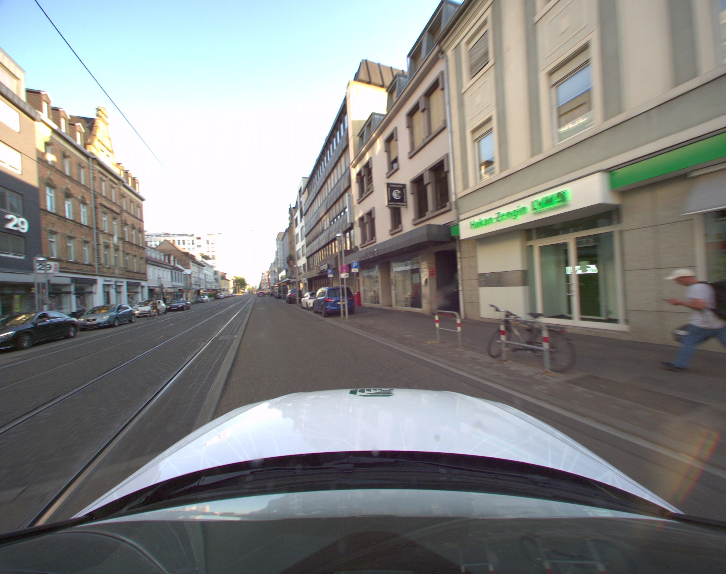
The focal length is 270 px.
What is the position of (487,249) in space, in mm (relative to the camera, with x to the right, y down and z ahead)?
(4249, -1270, 9639)

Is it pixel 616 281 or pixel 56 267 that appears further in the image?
pixel 56 267

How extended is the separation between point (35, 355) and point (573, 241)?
15812 millimetres

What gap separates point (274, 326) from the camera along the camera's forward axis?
40.4 ft

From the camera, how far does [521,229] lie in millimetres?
8516

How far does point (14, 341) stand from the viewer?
32.3ft

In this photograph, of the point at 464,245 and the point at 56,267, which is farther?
the point at 56,267

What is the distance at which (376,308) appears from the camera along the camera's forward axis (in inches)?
689

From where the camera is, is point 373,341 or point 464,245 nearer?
point 373,341

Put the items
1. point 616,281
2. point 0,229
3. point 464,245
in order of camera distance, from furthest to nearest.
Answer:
1. point 0,229
2. point 464,245
3. point 616,281

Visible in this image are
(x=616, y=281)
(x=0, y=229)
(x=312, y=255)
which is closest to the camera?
(x=616, y=281)

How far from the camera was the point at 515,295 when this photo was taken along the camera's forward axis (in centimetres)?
872

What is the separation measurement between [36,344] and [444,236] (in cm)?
1718

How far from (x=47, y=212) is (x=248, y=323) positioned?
78.4ft

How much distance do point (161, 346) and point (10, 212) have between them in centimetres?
2220

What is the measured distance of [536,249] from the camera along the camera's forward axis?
8.32 meters

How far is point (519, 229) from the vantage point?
8.49 metres

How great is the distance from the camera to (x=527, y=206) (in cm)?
743

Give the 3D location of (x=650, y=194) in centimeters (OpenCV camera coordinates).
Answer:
(582, -184, 559)

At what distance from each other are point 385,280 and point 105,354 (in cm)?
1378

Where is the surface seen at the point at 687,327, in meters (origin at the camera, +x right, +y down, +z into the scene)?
(4.85, 0.64, 4.13)

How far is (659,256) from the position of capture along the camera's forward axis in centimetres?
552

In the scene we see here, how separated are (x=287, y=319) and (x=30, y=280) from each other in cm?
1832
